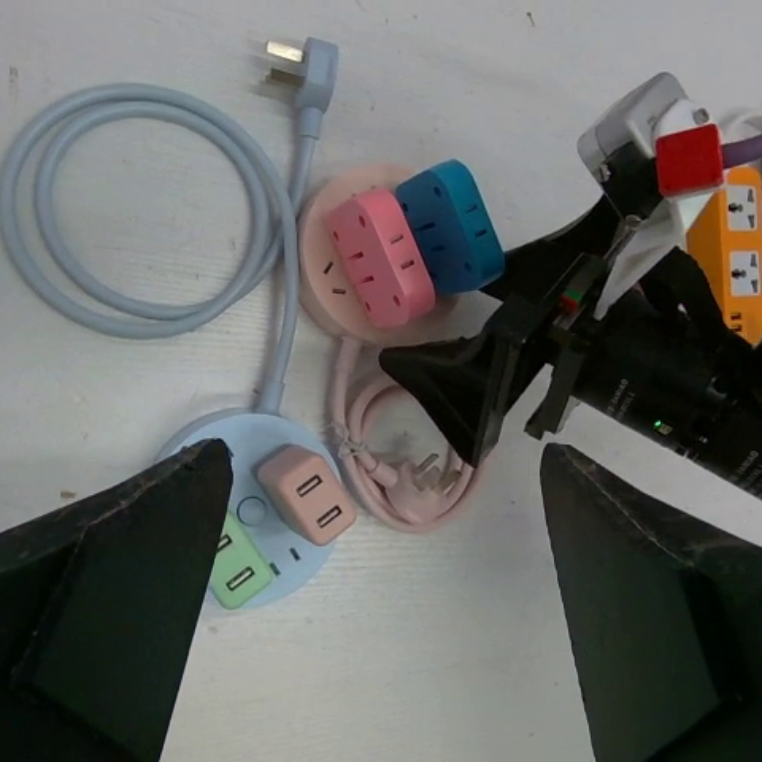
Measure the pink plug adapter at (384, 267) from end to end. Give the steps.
Real span ~ 6.3 cm
Endpoints: (354, 198), (409, 323)
Span in pixels = sqrt((409 - 354)**2 + (323 - 198)**2) = 137 px
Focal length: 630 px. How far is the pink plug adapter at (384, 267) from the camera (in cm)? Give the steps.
Distance from the camera = focal length * real span / span in pixels = 630 * 6.3 / 137 = 29.0 cm
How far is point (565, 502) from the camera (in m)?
0.13
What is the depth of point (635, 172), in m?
0.21
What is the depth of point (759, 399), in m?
0.22
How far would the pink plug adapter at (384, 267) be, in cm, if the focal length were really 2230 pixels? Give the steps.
Distance from the camera = focal length * real span / span in pixels = 2230 * 6.3 / 137 = 102.5 cm
